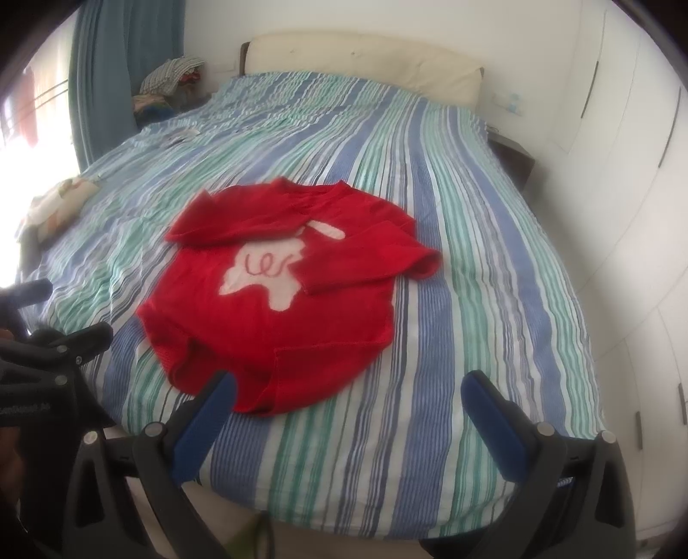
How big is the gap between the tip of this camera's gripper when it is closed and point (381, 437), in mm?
169

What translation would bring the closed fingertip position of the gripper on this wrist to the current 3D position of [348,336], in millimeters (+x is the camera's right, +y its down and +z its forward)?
(-1, 12, 182)

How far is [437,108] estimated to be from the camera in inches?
46.63

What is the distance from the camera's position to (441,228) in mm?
481

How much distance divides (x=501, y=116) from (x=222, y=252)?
1996 millimetres

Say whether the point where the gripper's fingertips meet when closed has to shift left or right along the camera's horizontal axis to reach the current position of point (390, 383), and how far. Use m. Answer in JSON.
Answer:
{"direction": "right", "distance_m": 0.046}

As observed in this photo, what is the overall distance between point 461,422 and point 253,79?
2009 mm

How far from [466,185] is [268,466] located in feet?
2.404

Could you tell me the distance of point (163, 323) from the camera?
0.900 ft

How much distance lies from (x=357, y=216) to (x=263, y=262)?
188mm

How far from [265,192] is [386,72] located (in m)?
1.403

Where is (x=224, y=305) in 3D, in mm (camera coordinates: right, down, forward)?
(-161, 14, 317)

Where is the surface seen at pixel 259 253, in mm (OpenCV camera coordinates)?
(-138, -65, 388)

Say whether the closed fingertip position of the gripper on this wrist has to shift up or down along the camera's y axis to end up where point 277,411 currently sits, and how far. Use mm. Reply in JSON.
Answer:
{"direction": "down", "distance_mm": 78}

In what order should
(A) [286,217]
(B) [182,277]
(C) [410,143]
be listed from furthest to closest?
(C) [410,143] > (A) [286,217] > (B) [182,277]

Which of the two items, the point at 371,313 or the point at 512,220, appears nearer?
the point at 371,313

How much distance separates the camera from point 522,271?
1.395ft

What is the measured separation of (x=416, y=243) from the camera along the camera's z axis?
0.397 metres

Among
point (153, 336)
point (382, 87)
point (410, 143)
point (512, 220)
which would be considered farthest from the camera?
point (382, 87)

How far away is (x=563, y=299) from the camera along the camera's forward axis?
0.390 m

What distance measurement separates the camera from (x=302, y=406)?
25.0cm

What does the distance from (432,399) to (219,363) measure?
0.804ft

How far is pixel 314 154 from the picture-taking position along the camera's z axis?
647 mm

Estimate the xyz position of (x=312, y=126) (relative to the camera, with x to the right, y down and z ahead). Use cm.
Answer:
(-14.5, -67.3, 89.1)

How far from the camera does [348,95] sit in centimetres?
116.7

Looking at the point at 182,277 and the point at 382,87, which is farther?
the point at 382,87

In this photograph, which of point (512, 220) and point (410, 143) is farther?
point (410, 143)
